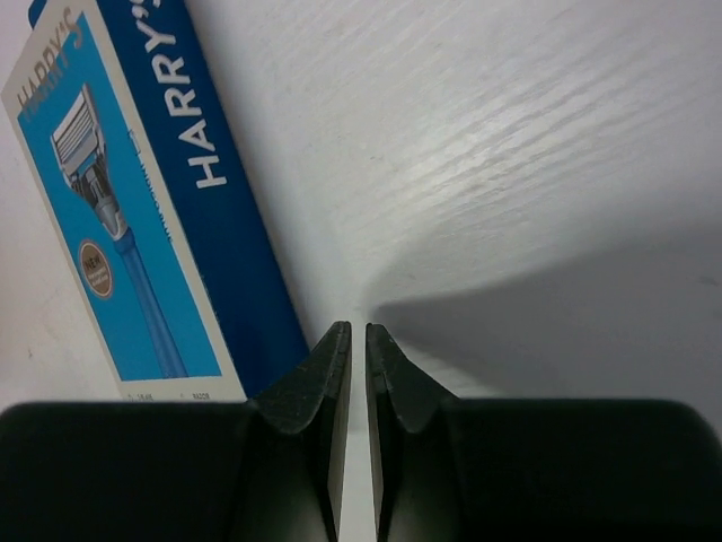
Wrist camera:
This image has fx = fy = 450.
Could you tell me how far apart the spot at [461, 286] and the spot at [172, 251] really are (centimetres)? roughly 10.2 centimetres
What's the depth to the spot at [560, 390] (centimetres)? roughly 12.4 centimetres
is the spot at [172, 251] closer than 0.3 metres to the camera yes
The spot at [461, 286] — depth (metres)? roughly 0.133 metres
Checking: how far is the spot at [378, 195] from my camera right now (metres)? roughly 0.141 metres
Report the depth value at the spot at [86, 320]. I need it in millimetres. roughly 313 millimetres
